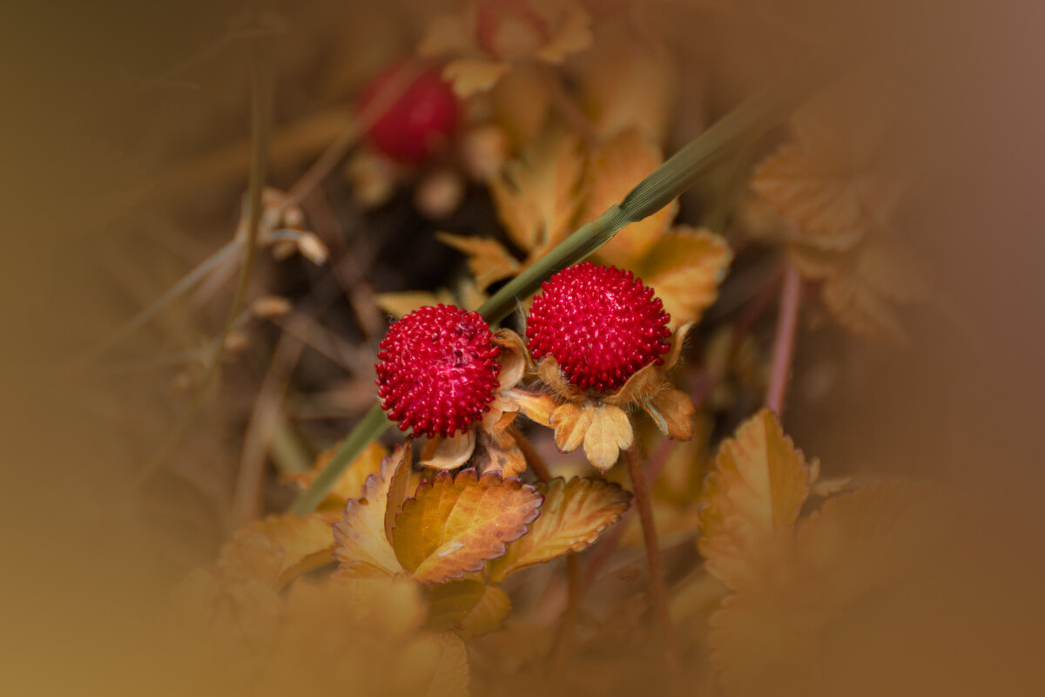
- Distance, the green stem at (606, 226) to the reddish stem at (652, 557)?
- around 3 centimetres
- Is the reddish stem at (652, 557) less than 10 centimetres away from where the picture was taken? Return a boolean.
- true
- Find the depth of the green stem at (606, 226).
- around 7 centimetres
- distance camera the yellow leaf at (751, 499)
- around 8 centimetres
